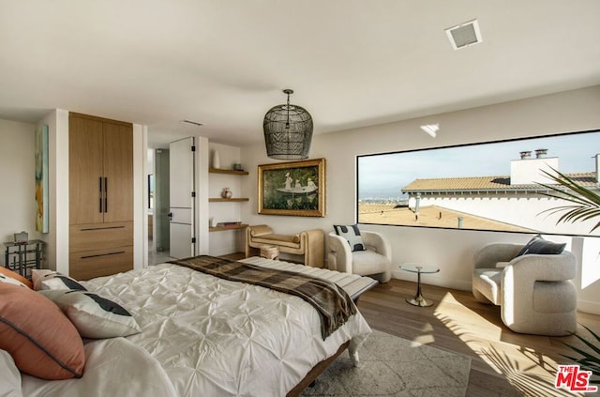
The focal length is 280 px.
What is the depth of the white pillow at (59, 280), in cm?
166.5
